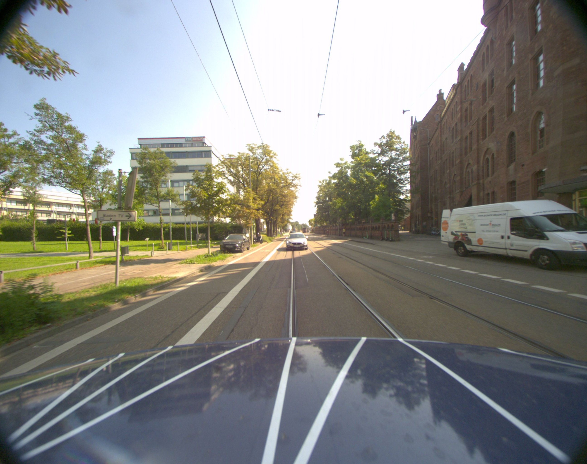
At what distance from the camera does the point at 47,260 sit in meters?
12.9

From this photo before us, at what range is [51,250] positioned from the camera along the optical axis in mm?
19482

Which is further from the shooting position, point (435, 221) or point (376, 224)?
point (435, 221)

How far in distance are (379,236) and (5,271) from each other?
29.4 meters

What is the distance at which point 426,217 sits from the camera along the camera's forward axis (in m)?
45.4

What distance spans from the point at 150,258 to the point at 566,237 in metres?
19.2

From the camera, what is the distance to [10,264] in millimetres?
11491

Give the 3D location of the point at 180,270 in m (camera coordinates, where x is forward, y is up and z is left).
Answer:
(9.42, -1.67, 5.20)

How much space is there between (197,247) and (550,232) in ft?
75.8

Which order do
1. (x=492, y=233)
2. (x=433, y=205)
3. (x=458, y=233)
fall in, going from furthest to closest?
(x=433, y=205), (x=458, y=233), (x=492, y=233)

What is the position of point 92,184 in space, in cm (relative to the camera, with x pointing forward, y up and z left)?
(1249, 300, 1227)

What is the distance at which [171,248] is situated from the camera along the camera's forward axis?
18.1 meters

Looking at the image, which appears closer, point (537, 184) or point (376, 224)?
point (537, 184)

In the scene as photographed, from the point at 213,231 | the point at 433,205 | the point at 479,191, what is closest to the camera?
the point at 479,191

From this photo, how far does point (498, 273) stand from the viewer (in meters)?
7.26

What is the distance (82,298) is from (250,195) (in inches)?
677

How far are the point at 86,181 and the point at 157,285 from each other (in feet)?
34.5

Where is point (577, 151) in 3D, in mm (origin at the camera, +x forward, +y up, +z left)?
(10728, 4310, -14722)

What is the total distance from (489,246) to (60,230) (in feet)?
195

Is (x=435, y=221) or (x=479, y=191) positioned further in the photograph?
(x=435, y=221)

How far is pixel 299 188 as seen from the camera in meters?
30.6

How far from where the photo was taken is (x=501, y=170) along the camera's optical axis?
685 inches

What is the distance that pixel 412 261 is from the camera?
10.2 metres
